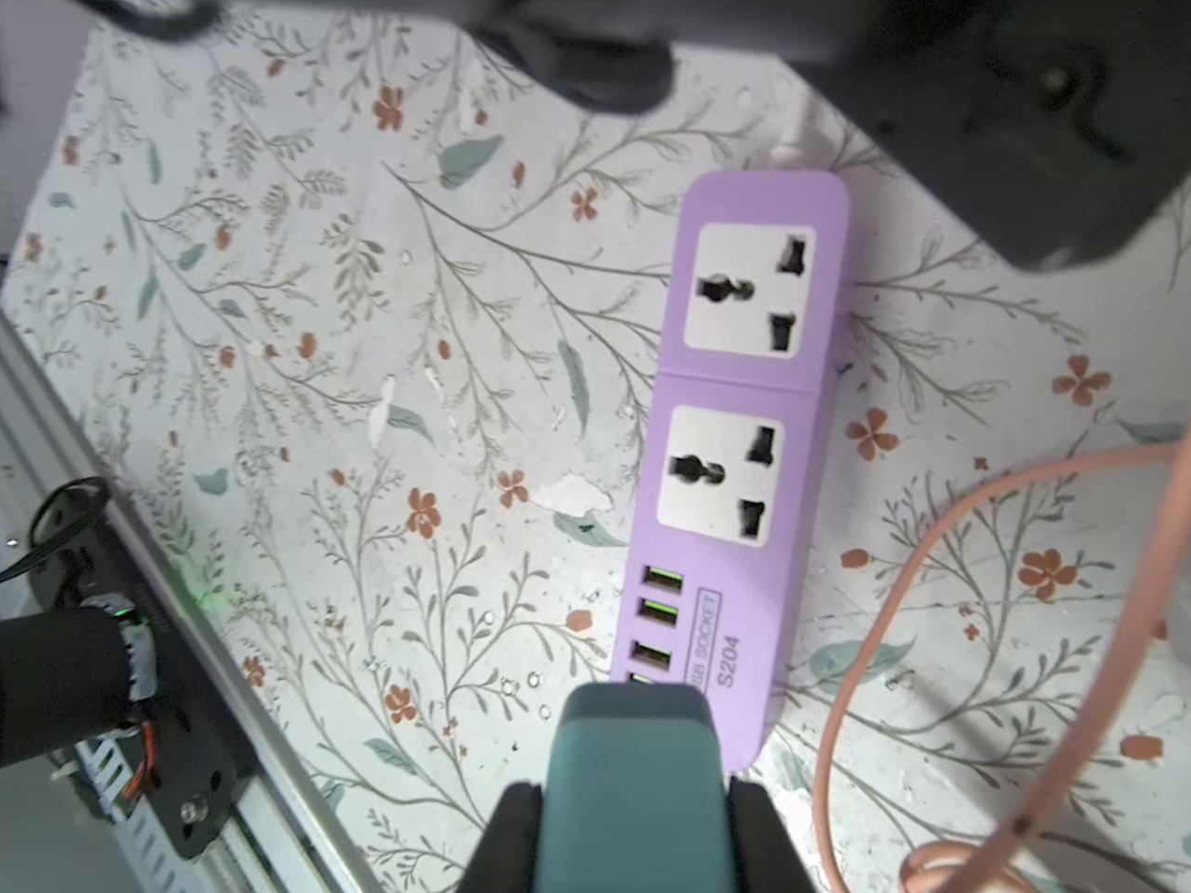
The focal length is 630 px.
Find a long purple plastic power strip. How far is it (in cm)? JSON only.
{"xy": [745, 392], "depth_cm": 18.5}
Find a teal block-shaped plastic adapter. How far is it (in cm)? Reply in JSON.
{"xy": [633, 887], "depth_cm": 7.3}
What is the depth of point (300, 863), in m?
0.294
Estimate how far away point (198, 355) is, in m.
0.326
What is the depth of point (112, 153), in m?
0.357
